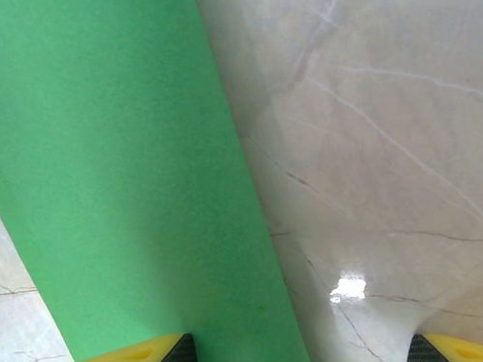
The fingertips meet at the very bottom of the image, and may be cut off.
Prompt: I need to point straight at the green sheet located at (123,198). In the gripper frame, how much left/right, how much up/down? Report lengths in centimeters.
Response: 4.2 cm left / 3.5 cm up.

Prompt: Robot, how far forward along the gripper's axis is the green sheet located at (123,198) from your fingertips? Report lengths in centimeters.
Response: 1.3 cm.

